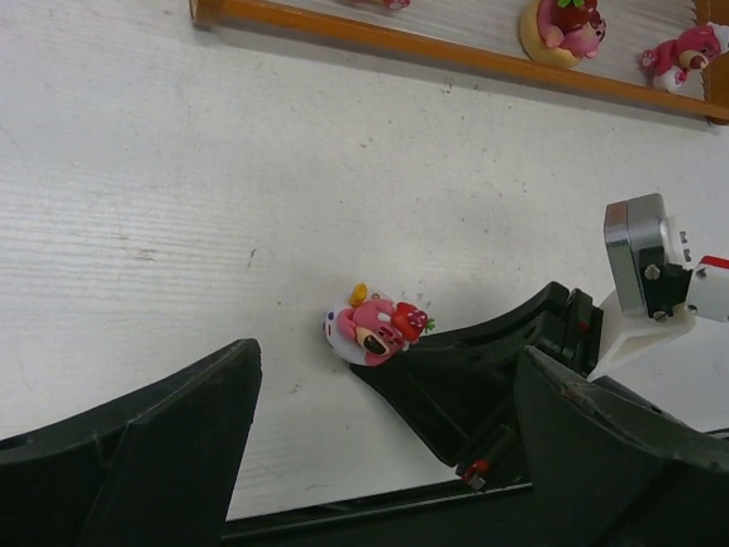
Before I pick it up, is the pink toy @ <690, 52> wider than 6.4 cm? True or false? false
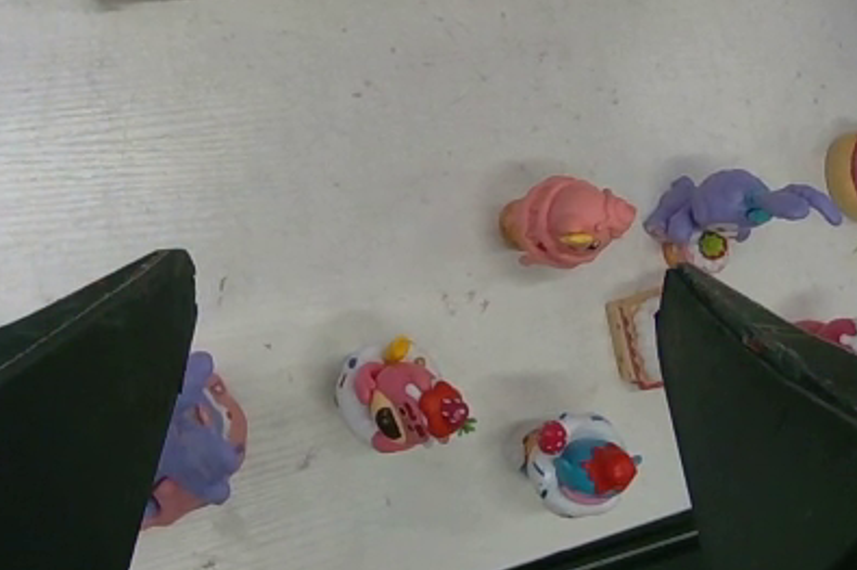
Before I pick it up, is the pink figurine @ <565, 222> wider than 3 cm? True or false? true
